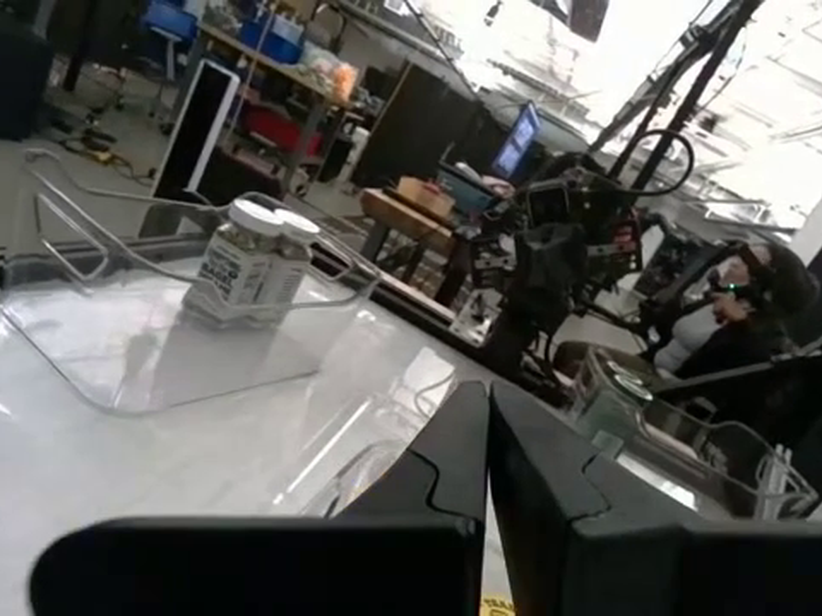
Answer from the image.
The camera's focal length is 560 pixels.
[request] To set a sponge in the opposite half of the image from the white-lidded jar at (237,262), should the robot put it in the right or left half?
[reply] Right.
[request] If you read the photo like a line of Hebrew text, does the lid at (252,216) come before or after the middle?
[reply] After.
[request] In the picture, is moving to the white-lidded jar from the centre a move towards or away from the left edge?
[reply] Towards.
